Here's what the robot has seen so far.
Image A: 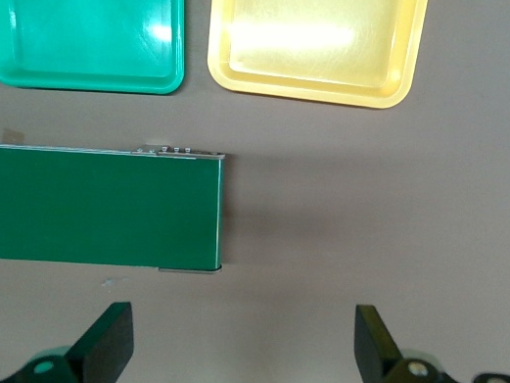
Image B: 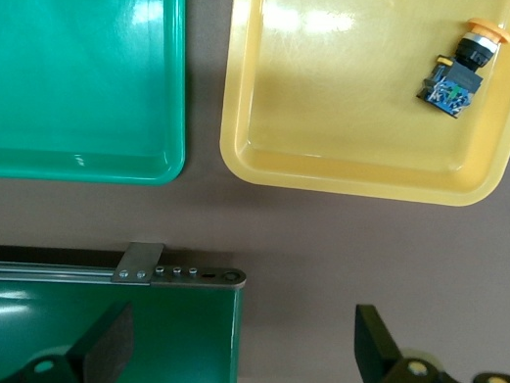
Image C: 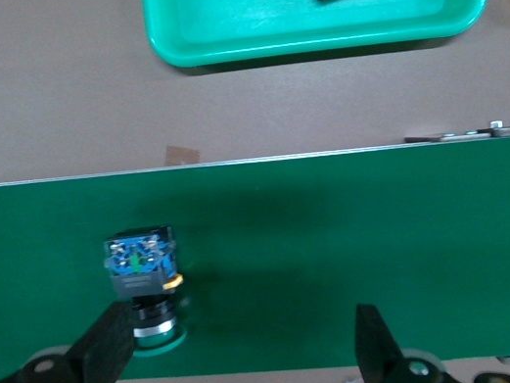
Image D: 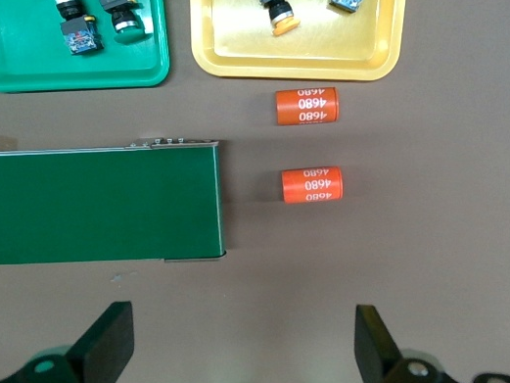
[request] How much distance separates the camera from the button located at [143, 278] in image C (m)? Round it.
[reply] 0.23m
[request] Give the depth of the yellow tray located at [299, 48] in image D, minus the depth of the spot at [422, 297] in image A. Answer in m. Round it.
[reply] -0.09m
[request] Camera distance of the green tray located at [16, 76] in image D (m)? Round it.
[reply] 0.51m
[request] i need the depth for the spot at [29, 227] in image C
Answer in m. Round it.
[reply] 0.27m
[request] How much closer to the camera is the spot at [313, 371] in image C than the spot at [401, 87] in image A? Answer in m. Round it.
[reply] 0.13m
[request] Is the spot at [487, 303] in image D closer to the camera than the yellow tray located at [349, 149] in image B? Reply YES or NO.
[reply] NO
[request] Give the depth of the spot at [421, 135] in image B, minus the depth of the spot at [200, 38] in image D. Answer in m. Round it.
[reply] -0.11m
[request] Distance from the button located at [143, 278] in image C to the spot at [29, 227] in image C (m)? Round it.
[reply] 0.10m
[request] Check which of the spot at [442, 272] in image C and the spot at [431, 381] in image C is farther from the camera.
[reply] the spot at [442, 272] in image C
